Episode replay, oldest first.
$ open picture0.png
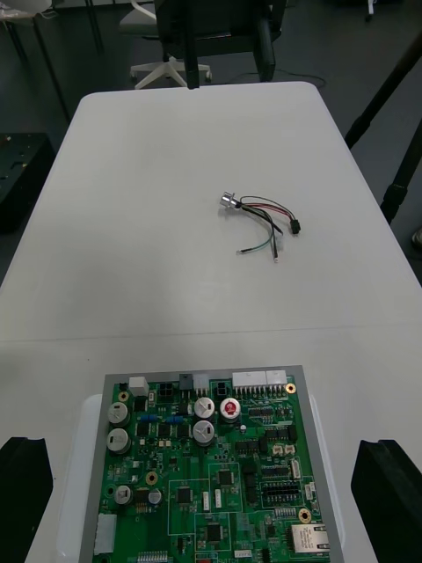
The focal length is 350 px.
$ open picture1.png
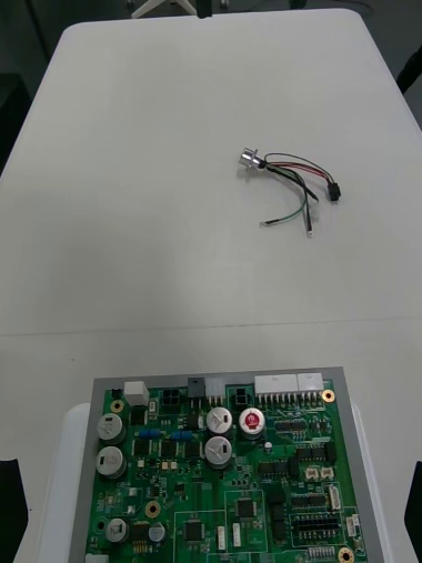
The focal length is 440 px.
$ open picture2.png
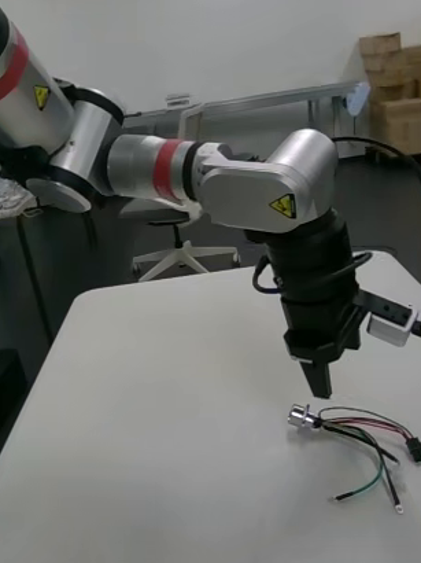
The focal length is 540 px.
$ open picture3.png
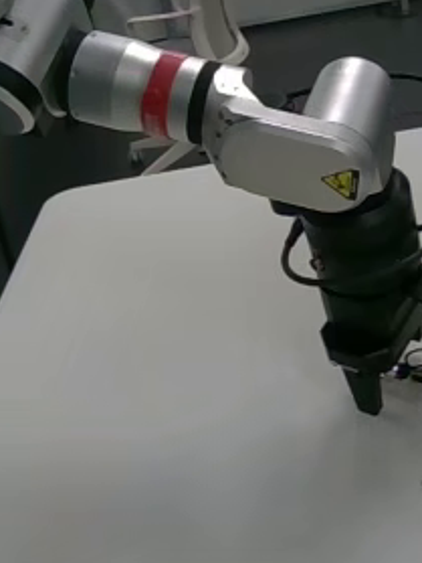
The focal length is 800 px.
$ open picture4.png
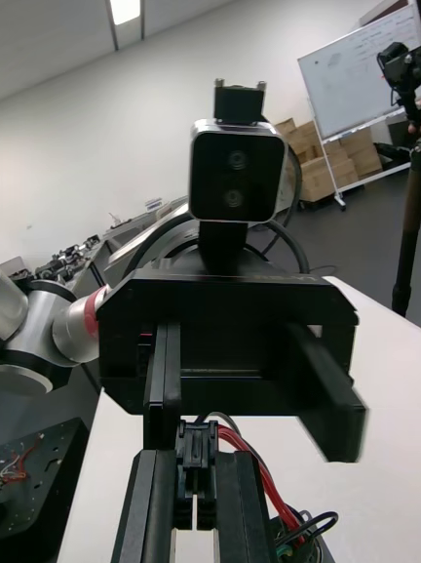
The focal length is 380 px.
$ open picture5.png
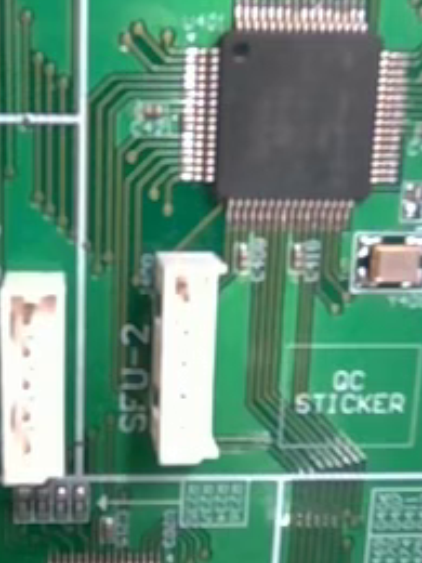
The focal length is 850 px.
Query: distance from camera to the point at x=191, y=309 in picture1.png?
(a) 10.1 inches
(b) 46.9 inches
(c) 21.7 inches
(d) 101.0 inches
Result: (c) 21.7 inches
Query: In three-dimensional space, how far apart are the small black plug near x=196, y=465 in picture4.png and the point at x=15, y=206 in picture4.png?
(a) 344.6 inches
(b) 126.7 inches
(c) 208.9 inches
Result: (c) 208.9 inches
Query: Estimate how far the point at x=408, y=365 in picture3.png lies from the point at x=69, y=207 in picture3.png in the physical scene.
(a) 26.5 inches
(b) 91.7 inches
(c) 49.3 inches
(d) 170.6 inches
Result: (a) 26.5 inches
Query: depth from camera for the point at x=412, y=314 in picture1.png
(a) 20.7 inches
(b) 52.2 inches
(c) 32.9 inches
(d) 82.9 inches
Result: (a) 20.7 inches
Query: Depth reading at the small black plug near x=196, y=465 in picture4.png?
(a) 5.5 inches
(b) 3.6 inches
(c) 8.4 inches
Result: (b) 3.6 inches
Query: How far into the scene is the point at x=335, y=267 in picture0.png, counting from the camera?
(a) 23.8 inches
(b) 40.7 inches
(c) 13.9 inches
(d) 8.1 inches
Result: (a) 23.8 inches
